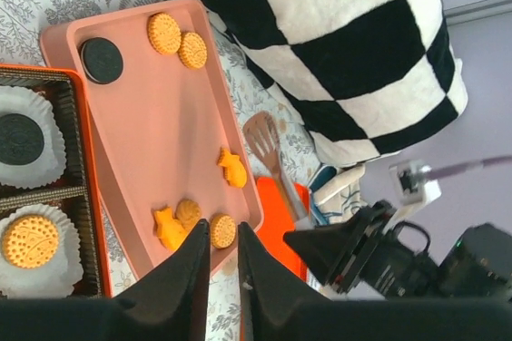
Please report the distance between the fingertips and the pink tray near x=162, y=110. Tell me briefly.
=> Around 355 mm, I'd say.
